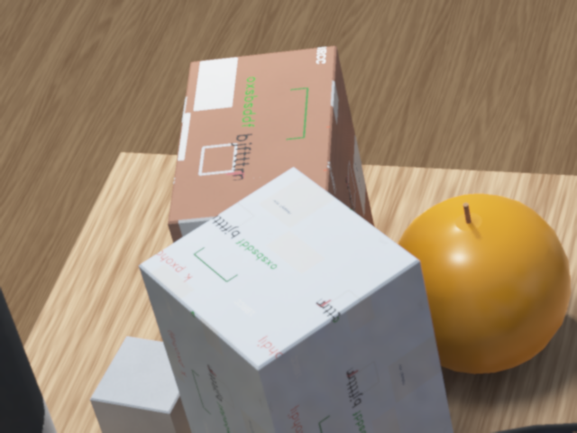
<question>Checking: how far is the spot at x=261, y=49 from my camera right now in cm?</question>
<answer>225 cm</answer>
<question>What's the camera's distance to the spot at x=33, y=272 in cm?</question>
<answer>205 cm</answer>
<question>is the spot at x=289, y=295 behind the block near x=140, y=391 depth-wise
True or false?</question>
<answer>false</answer>
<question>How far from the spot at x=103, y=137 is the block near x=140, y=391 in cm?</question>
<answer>130 cm</answer>
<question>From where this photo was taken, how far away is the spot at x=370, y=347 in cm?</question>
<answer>71 cm</answer>
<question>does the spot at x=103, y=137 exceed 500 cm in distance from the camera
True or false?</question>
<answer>false</answer>
